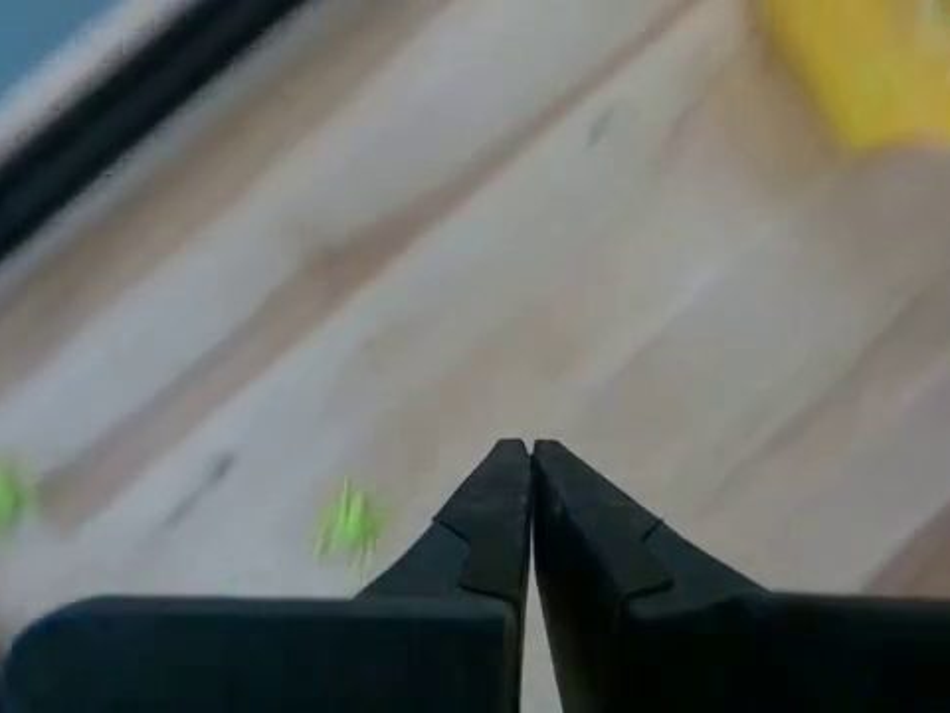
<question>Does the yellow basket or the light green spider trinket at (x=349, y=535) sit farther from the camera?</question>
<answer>The more distant is the light green spider trinket.</answer>
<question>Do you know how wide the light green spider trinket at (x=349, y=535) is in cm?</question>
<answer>Looks like 2.3 cm.</answer>
